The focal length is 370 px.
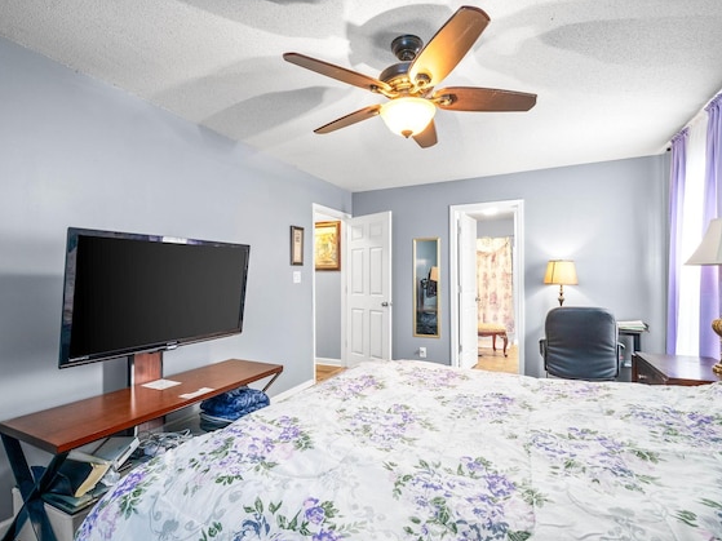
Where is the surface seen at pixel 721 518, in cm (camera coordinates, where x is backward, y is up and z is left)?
(-73, -50, -73)

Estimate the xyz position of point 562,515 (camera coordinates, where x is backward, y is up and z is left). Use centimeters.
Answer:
(-77, -52, -43)

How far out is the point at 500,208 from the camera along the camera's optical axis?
440 centimetres

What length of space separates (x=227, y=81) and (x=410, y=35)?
117cm

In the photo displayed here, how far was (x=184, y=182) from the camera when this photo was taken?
9.45ft

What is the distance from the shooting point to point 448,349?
181 inches

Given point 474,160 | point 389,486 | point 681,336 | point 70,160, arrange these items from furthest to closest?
point 474,160 → point 681,336 → point 70,160 → point 389,486

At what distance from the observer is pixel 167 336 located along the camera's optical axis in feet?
7.79

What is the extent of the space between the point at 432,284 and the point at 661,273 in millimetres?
2378

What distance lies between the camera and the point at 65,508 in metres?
1.67

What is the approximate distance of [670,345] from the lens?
3211 mm

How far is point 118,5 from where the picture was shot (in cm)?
169

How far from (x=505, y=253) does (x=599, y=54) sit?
5102 mm

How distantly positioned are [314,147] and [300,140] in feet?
0.70

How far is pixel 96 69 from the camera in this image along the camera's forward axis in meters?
2.22

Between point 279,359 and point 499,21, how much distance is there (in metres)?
3.24

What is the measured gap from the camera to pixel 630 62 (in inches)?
81.1

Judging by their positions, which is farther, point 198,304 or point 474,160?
point 474,160

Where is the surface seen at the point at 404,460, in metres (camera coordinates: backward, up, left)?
(-1.02, -0.52, -0.12)

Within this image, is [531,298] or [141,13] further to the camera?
[531,298]

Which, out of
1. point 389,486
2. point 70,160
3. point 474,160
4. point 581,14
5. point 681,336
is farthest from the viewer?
point 474,160

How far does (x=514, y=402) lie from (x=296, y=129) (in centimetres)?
254

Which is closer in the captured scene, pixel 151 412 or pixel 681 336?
pixel 151 412
